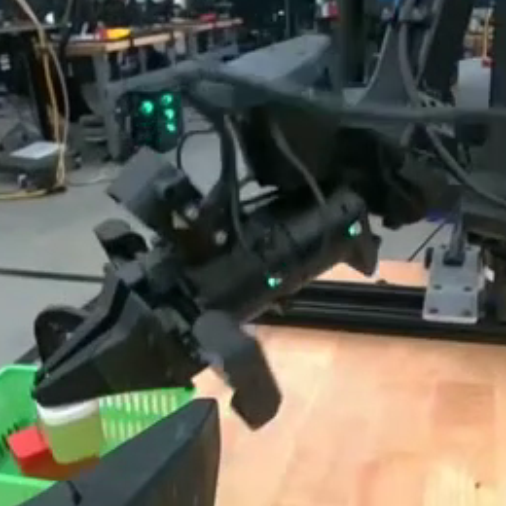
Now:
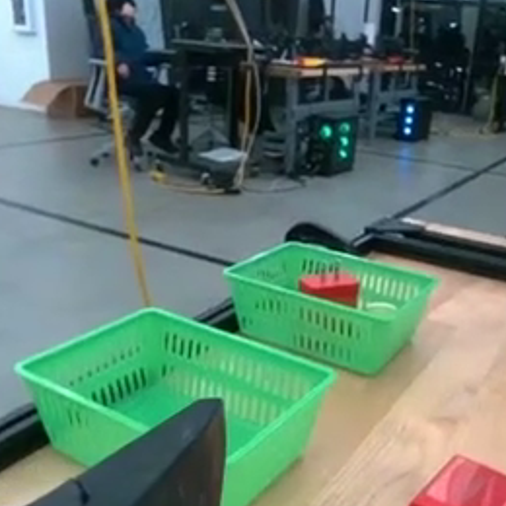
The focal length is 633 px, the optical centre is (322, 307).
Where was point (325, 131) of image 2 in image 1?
[146, 107]
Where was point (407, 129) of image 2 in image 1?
hidden
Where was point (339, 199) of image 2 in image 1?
hidden
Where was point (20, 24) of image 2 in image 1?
out of view
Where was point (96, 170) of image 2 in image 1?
out of view
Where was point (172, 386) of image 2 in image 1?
out of view
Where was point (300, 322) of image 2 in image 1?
out of view
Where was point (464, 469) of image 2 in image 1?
out of view
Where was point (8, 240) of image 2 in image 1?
out of view
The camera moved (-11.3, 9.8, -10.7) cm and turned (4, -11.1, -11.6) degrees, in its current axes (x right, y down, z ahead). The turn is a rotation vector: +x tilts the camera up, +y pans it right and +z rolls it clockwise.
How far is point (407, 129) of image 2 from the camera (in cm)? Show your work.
Same point in image 1: hidden, so can't triangulate
Depth ≈ 585.4 cm
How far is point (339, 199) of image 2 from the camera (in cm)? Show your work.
Same point in image 1: hidden, so can't triangulate
Depth ≈ 436.7 cm
